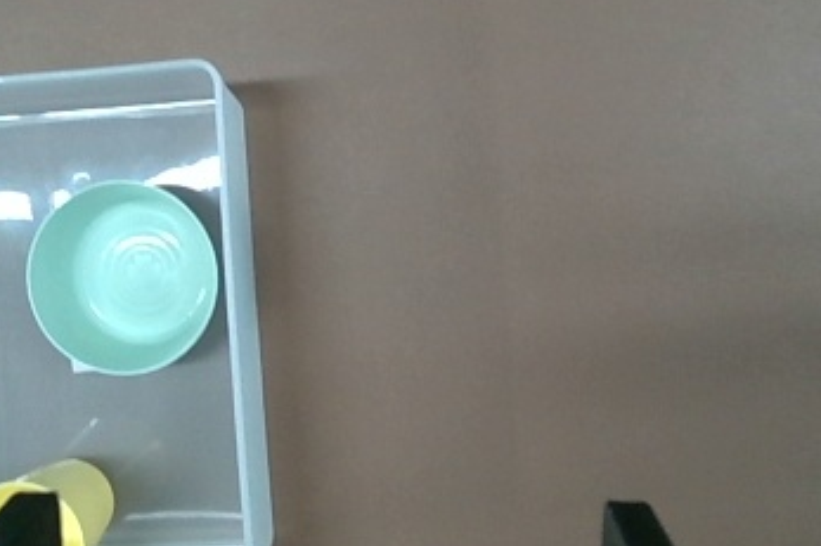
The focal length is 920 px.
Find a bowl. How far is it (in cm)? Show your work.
Location: (124, 273)
Edges: (124, 180), (124, 374)
Size in the image = 374 − 180 = 194 px
Actual size ≈ 12.3 cm
Depth = focal length × actual size / size in the image = 920 × 12.3 / 194 = 58.3 cm
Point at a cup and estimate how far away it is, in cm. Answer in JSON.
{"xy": [88, 495], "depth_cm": 56.0}
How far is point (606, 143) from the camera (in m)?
0.59
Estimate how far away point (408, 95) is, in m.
0.60
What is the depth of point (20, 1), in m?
0.61
